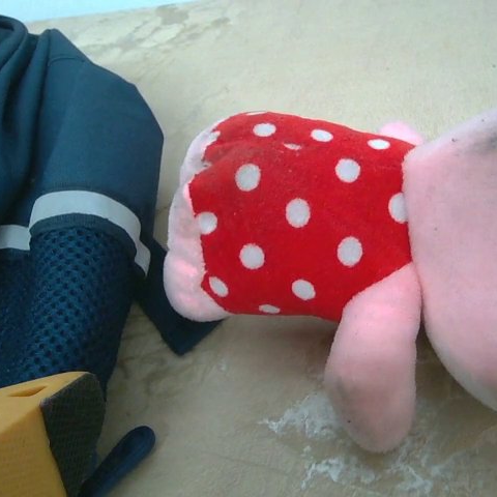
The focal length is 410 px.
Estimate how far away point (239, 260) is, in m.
0.128
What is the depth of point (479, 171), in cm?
10.5
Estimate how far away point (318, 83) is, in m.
0.279
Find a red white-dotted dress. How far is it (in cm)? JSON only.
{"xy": [300, 216], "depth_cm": 12.2}
